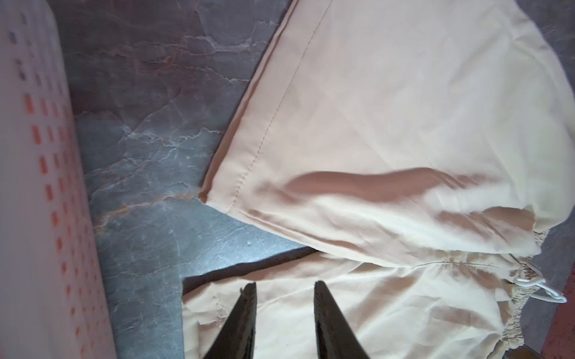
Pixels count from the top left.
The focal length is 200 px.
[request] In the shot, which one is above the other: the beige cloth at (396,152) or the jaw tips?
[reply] the beige cloth at (396,152)
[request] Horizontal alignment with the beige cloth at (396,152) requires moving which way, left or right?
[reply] right
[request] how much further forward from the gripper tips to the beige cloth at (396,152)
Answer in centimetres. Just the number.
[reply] 13.6
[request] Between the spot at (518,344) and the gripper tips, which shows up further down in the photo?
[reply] the spot at (518,344)
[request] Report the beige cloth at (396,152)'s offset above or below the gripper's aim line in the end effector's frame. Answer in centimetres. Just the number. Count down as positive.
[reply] -1.6
